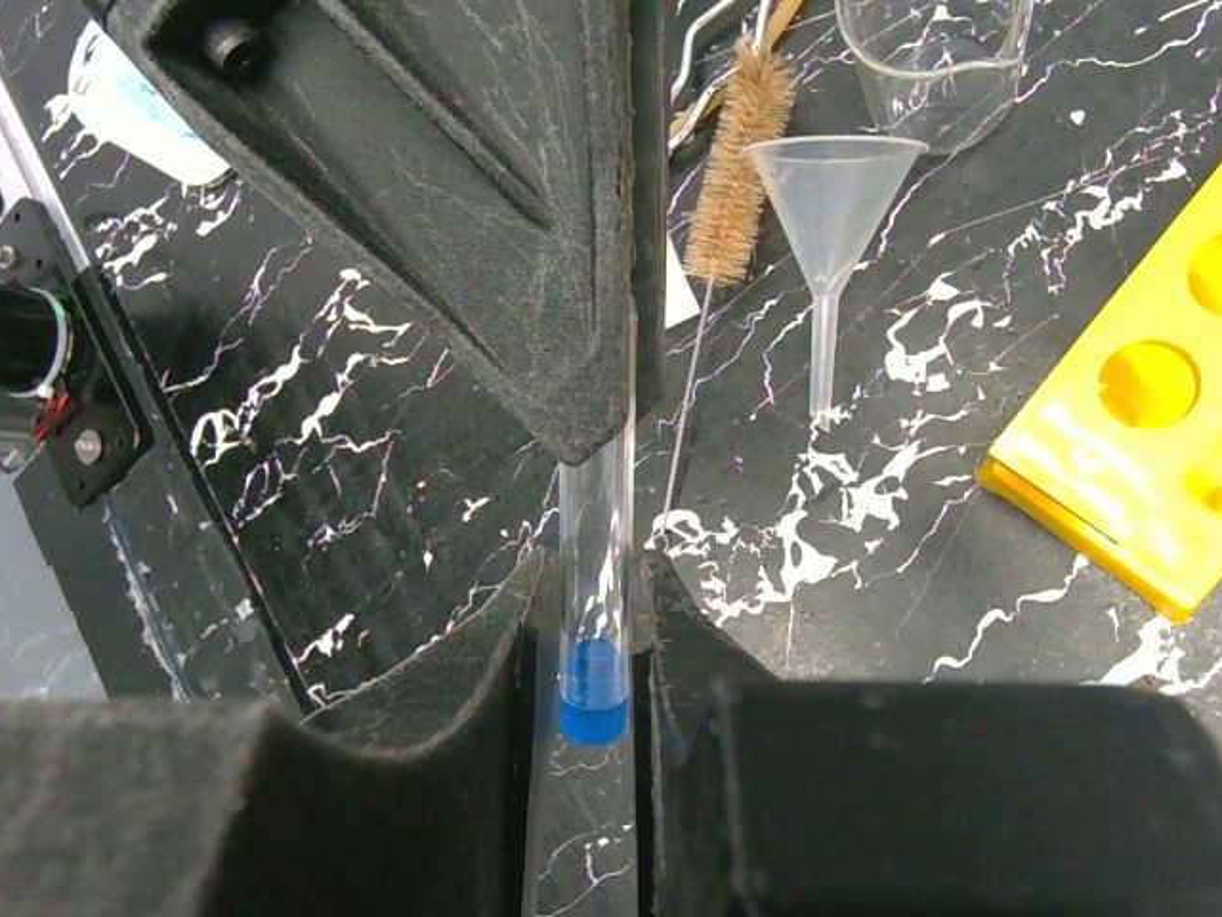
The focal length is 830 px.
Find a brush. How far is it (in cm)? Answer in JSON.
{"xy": [757, 109], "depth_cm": 31.4}
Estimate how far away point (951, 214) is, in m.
0.303
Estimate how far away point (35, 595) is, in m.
0.494
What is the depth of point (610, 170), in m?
0.110
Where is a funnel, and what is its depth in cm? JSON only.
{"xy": [829, 176], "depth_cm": 29.2}
